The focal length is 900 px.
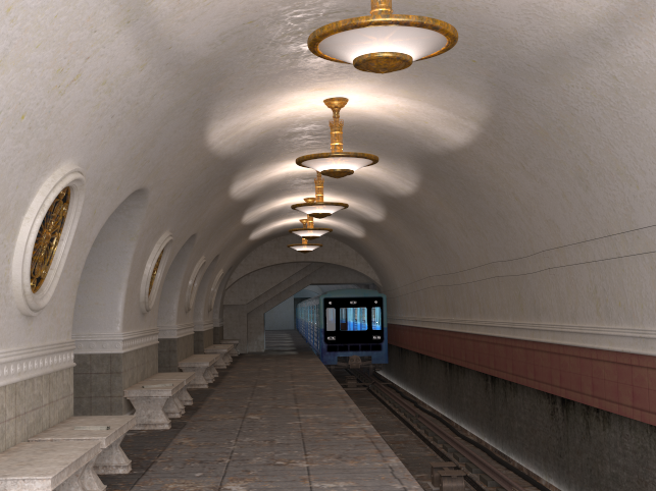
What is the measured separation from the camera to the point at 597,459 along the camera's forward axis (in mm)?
10691

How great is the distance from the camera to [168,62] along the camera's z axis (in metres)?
7.22

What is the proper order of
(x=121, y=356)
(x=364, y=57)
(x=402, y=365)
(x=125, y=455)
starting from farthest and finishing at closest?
(x=402, y=365) > (x=121, y=356) > (x=125, y=455) > (x=364, y=57)

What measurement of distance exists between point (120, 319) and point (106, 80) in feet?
17.6

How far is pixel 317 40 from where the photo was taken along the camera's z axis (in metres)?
5.92

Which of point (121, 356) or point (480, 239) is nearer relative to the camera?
point (121, 356)

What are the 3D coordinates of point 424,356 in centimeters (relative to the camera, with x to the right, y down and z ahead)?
(249, 284, 2329)

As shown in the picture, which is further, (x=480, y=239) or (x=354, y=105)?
(x=480, y=239)

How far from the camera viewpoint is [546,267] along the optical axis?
467 inches

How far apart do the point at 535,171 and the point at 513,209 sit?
5.63ft

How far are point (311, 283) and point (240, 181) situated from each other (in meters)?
17.8

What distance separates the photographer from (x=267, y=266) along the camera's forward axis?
30283 millimetres

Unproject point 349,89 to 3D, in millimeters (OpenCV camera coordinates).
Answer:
(245, -1806, 10467)

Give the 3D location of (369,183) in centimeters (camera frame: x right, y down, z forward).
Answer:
(79, -117, 1725)

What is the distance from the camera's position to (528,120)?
9.32 m

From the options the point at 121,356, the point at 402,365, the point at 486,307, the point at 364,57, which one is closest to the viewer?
the point at 364,57

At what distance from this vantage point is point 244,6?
6962 millimetres

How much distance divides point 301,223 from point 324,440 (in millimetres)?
16694

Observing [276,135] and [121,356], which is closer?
[121,356]

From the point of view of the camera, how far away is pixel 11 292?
655 centimetres

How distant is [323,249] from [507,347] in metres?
16.1

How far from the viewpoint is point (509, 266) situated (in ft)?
44.7

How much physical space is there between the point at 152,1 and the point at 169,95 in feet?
7.06
